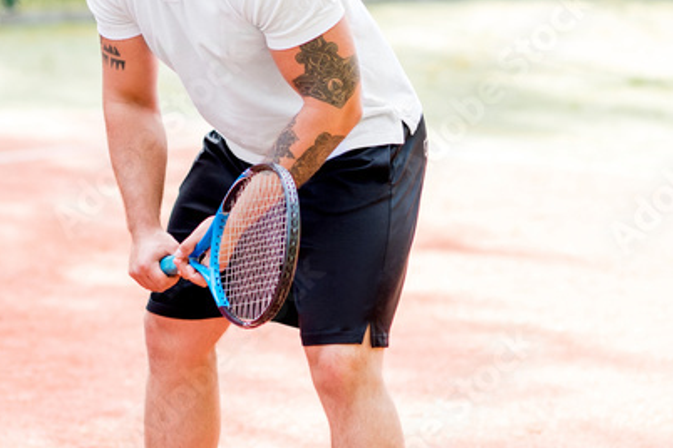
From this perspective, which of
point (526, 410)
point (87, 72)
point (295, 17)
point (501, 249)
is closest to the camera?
point (295, 17)

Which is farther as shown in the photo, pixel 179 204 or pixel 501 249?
pixel 501 249

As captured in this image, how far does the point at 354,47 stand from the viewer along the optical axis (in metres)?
3.68

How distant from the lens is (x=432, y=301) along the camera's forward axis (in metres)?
6.75

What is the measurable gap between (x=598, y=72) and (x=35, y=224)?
5233mm

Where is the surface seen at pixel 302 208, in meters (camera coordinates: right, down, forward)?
(-0.07, -0.03, 3.84)

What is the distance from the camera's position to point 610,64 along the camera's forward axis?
1253 cm

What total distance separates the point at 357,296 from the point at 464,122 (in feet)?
21.9

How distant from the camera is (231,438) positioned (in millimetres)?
5305

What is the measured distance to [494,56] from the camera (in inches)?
508

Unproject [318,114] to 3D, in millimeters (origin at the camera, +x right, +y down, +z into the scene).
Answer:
(-33, -208, 3686)

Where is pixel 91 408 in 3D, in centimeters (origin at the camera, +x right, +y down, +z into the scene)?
(-69, 52, 554)

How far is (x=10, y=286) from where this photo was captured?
693 centimetres

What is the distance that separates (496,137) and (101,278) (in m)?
3.41

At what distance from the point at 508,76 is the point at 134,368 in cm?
652

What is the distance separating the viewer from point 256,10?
365 centimetres

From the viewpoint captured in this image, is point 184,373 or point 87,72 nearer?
point 184,373

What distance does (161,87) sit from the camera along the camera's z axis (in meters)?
11.6

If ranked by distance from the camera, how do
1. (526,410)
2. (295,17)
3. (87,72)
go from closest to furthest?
(295,17), (526,410), (87,72)

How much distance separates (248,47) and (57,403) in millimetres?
2094

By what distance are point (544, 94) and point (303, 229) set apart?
770cm

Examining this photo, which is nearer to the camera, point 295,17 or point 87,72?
point 295,17

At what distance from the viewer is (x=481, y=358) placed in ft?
19.9
